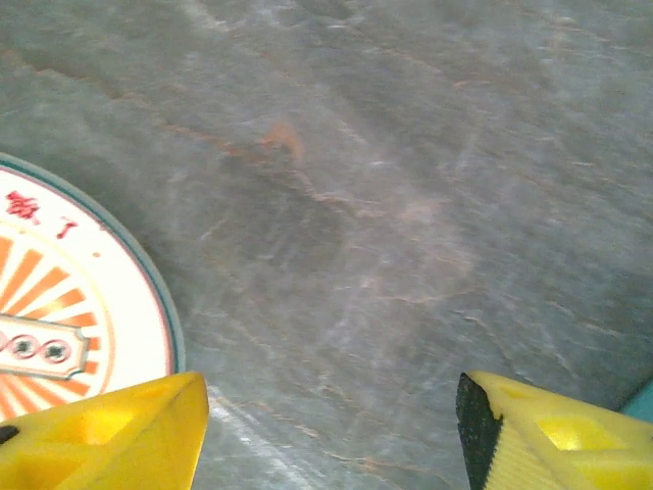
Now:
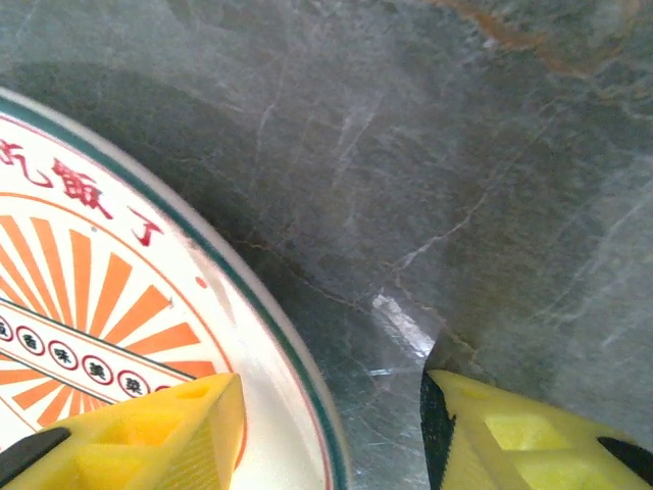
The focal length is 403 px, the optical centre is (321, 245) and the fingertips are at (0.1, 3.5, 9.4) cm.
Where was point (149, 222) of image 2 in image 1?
[70, 221]
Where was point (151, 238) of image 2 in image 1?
[67, 232]
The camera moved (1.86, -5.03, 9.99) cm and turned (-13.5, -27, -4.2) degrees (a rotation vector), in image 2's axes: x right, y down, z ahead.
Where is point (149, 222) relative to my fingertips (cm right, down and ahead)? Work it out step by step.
In image 1: (70, 221)
Lens distortion: small
With the camera's turn undone = (70, 221) rotated by (13.5, 27, 4.2) degrees = (287, 122)
Parallax in x = 287 − 149 = 138 px
Pixels from centre = 287 − 321 = -34 px
Depth = (focal length × move right − pixels from centre × move ahead) ÷ parallax = (403 × 1.86 − (-34) × 9.99) ÷ 138 = (749.58 − (-339.66)) ÷ 138 = 1089.24 ÷ 138 = 7.9 cm
Right of the camera = (x − centre x) × depth ÷ focal length = (149 − 321) × 7.9 ÷ 403 = -3.4 cm
Down from the camera = (y − centre y) × depth ÷ focal length = (222 − 245) × 7.9 ÷ 403 = -0.5 cm
Offset = (right, down, depth) − fingertips = (-3.4, -0.5, 7.9) − (0.1, 3.5, 9.4) = (-3.5, -4.0, -1.5) cm
Would the fingertips close on that exact spot? no
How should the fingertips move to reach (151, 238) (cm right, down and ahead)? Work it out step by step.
In image 1: (67, 232)
Lens distortion: small
With the camera's turn undone = (67, 232) rotated by (13.5, 27, 4.2) degrees = (285, 132)
Parallax in x = 285 − 151 = 134 px
Pixels from centre = 285 − 321 = -36 px
Depth = (focal length × move right − pixels from centre × move ahead) ÷ parallax = (403 × 1.86 − (-36) × 9.99) ÷ 134 = (749.58 − (-359.64)) ÷ 134 = 1109.22 ÷ 134 = 8.3 cm
Right of the camera = (x − centre x) × depth ÷ focal length = (151 − 321) × 8.3 ÷ 403 = -3.5 cm
Down from the camera = (y − centre y) × depth ÷ focal length = (238 − 245) × 8.3 ÷ 403 = -0.1 cm
Offset = (right, down, depth) − fingertips = (-3.5, -0.1, 8.3) − (0.1, 3.5, 9.4) = (-3.6, -3.6, -1.1) cm
Would the fingertips close on that exact spot? no
